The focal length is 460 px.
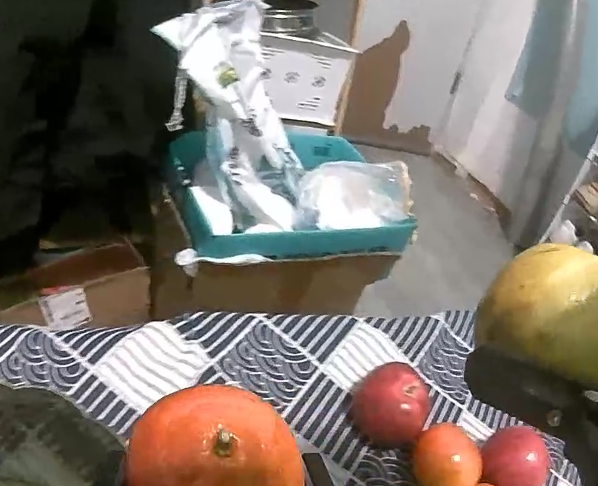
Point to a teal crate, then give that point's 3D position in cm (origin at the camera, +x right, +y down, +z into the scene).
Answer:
(287, 238), at (-1.5, -0.6, 60.2)

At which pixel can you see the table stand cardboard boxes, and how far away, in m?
[274, 282], 0.647 m

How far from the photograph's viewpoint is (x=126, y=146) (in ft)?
1.993

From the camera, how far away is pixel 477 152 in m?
1.906

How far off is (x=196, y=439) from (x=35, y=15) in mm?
509

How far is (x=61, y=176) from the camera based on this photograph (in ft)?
1.981

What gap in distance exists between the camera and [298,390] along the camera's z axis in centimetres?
38.2

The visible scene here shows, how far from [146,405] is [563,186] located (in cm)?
162.3

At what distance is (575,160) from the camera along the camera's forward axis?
1420 millimetres

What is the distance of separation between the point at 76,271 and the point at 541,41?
184.5 centimetres

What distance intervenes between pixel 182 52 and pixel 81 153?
22.4 cm

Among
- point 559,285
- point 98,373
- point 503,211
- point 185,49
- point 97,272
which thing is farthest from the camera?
point 503,211

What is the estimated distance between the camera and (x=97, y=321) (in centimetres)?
70.9

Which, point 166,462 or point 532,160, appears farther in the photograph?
point 532,160

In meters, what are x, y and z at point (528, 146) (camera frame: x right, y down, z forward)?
(0.954, -0.440, 1.688)

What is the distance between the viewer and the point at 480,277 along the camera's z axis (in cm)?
138.4

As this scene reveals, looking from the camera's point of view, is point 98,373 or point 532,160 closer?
point 98,373

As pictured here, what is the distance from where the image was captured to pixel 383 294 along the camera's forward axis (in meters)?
1.154

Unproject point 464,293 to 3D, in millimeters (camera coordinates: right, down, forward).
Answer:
(493, 127, 1283)
